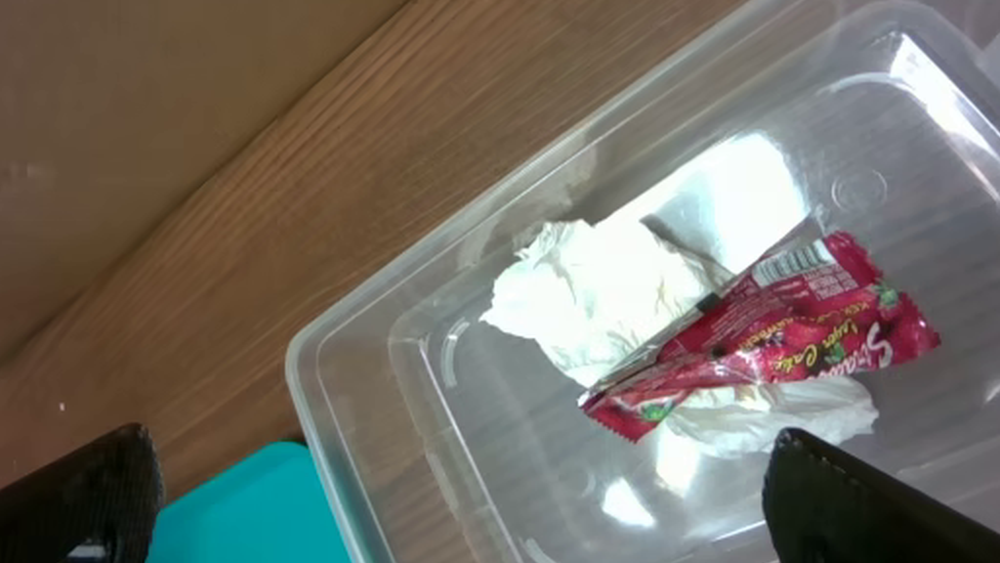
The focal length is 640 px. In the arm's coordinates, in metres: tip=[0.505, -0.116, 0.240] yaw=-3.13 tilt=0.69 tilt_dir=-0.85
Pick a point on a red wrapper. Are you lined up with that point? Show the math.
Red wrapper: at (809, 319)
Spot straight below the gripper: (675, 344)
Offset right in the picture ≈ 0.049 m
Offset up in the picture ≈ 0.011 m
Picture right, in the arm's axes = (cos(yaw), sin(yaw)) = (cos(-3.13), sin(-3.13)) = (-1.000, -0.012)
Picture up, in the arm's axes = (-sin(yaw), cos(yaw)) = (0.012, -1.000)
Move = offset right * picture right + offset up * picture up = 0.049 * (-1.000, -0.012) + 0.011 * (0.012, -1.000) = (-0.049, -0.012) m
Goal = tip + move = (0.505, -0.116) + (-0.049, -0.012) = (0.456, -0.128) m
Length of the move = sqrt((-0.049)^2 + (-0.012)^2) = 0.050 m
Lined up (within 0.02 m)? 0.050 >= 0.02, so no
